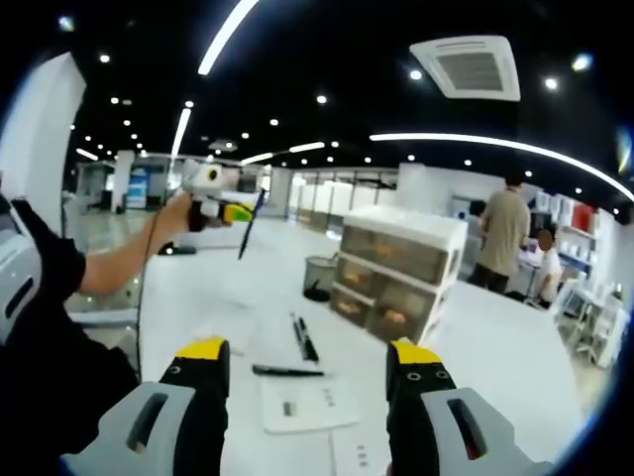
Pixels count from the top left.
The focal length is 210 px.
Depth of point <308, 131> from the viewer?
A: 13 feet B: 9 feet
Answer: A
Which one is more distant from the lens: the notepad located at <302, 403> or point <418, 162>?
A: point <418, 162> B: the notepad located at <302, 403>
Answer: A
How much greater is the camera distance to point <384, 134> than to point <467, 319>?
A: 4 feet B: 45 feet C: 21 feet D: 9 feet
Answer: D
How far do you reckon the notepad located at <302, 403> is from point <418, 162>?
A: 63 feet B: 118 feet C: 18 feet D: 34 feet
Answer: C
